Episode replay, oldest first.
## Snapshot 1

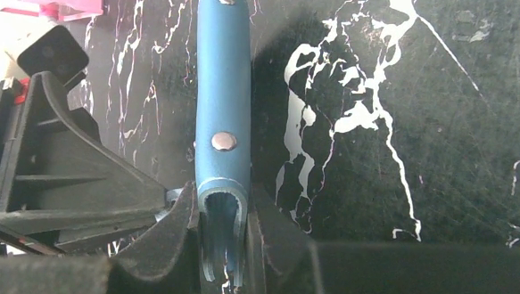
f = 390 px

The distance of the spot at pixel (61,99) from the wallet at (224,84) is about 14.3 centimeters.
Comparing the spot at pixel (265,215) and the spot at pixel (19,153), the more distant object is the spot at pixel (19,153).
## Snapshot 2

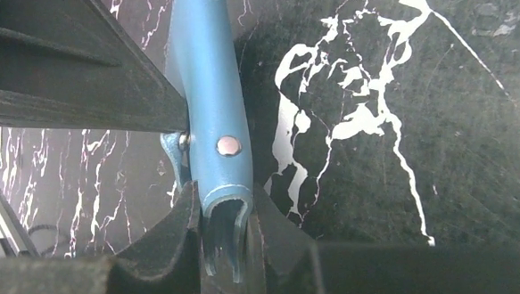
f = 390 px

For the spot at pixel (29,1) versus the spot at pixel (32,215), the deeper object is the spot at pixel (32,215).
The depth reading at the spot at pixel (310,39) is 15.0 centimeters.
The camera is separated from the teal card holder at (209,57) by 12.9 centimeters.
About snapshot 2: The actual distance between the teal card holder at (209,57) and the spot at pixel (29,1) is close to 6.9 centimeters.
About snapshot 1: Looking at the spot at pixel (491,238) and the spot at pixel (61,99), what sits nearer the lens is the spot at pixel (491,238).
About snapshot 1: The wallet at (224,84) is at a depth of 12.8 centimeters.
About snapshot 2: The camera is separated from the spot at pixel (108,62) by 14.2 centimeters.
